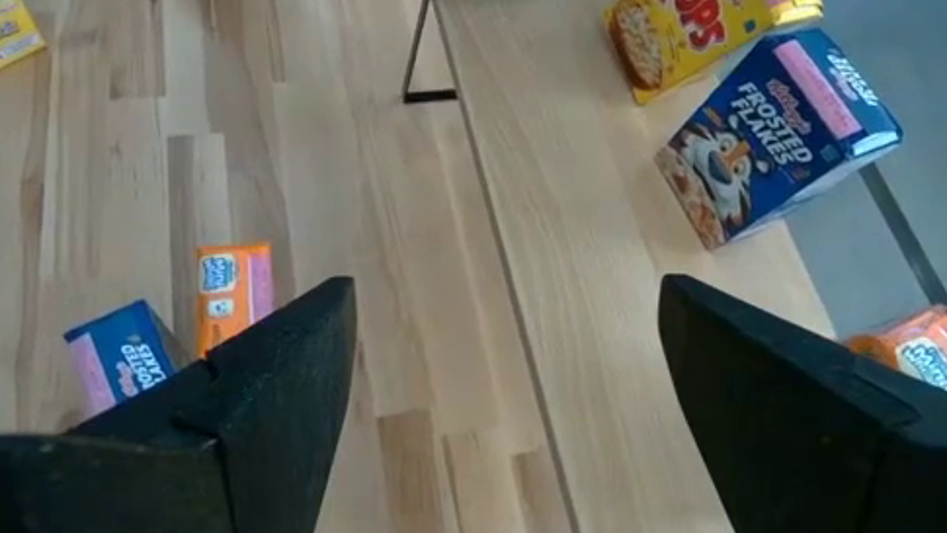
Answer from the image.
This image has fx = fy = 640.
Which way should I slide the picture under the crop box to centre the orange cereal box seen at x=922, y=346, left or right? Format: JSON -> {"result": "left"}
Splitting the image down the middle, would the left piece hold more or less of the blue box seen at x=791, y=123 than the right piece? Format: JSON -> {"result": "less"}
